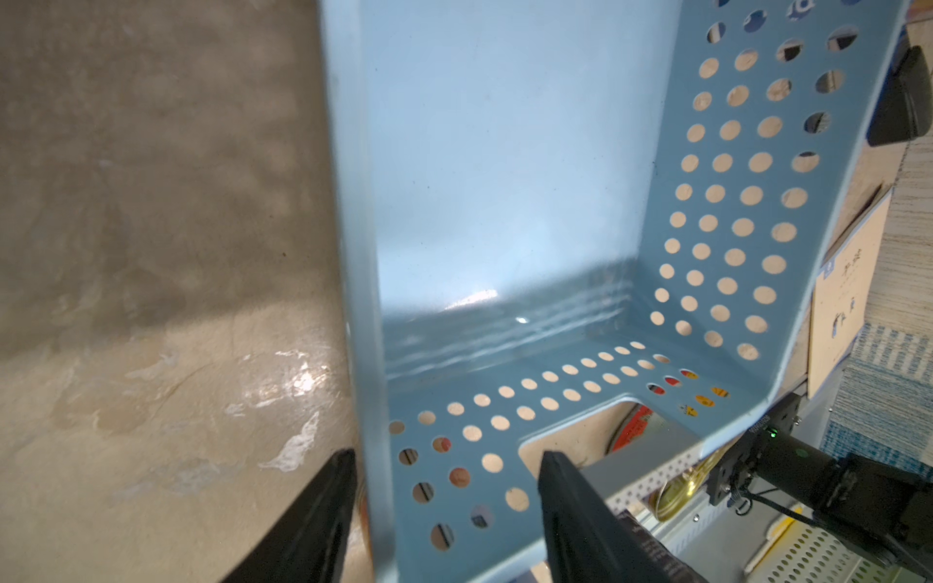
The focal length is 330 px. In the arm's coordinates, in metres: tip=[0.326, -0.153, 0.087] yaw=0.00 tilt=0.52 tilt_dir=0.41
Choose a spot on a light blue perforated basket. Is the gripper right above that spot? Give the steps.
Light blue perforated basket: pixel (594, 162)
Going straight down, the gripper lands at: (386, 361)
Gap right in the picture ≈ 0.120 m
Gap up in the picture ≈ 0.087 m
Picture right, in the arm's axes = (cos(yaw), sin(yaw)) = (cos(0.00), sin(0.00)) = (1.000, 0.000)
Picture up, in the arm's axes = (-sin(yaw), cos(yaw)) = (0.000, 1.000)
Move = gap right × picture right + gap up × picture up = 0.120 × (1.000, 0.000) + 0.087 × (0.000, 1.000) = (0.120, 0.087) m
Goal = tip + move = (0.326, -0.153) + (0.120, 0.087) = (0.446, -0.066) m
Distance to move = √(0.120² + 0.087²) = 0.148 m
Lined up (within 0.02 m)? 0.148 ≥ 0.02, so no
